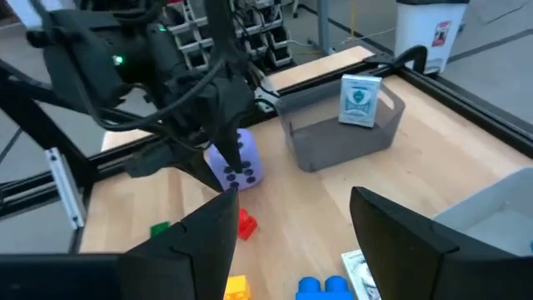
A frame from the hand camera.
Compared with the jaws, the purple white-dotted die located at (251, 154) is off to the left.
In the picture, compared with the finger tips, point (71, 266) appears lower.
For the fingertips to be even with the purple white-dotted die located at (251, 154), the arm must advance 31 centimetres.
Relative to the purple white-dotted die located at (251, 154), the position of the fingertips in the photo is lower.
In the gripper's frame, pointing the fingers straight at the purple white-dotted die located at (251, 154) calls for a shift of 4 centimetres to the left and 10 centimetres down.
